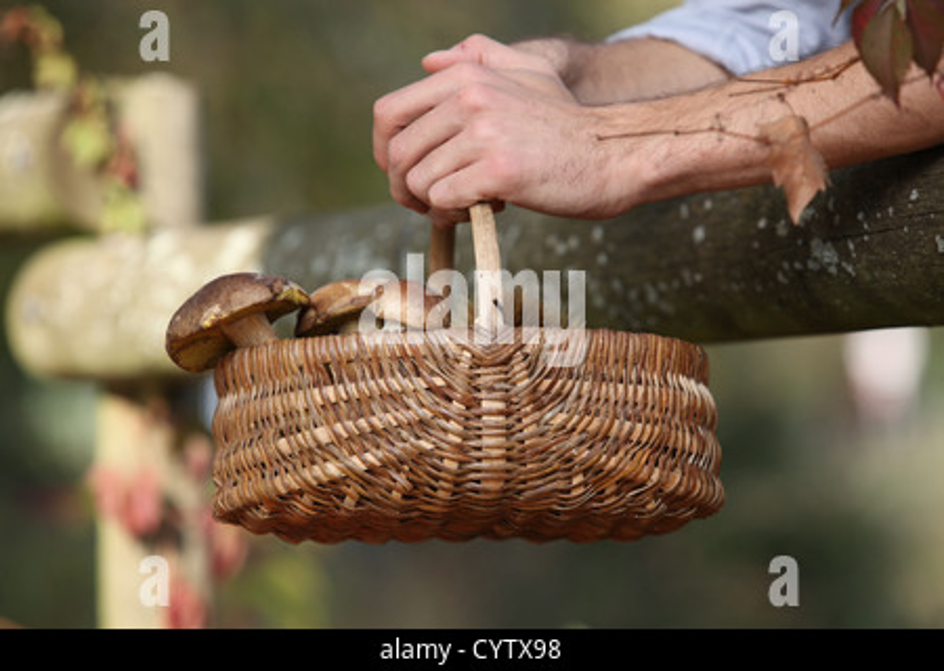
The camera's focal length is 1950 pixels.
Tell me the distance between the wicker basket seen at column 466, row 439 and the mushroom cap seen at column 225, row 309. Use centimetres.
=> 13.9 cm
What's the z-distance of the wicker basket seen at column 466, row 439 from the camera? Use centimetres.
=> 89.2 cm
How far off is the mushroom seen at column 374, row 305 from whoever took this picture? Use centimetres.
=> 95.5 cm
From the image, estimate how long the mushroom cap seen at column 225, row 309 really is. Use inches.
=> 2.7 in
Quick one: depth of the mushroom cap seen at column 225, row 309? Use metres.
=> 0.938 m
